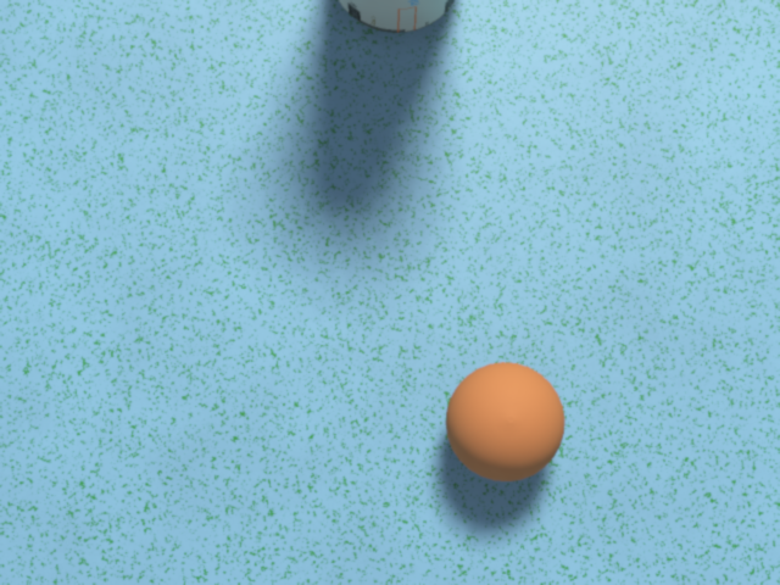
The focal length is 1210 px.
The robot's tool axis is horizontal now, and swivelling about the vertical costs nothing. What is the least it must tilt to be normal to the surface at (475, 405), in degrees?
53°.

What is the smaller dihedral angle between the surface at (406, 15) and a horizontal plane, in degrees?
90°.

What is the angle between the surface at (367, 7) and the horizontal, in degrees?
90°.

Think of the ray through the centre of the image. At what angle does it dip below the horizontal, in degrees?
82°.

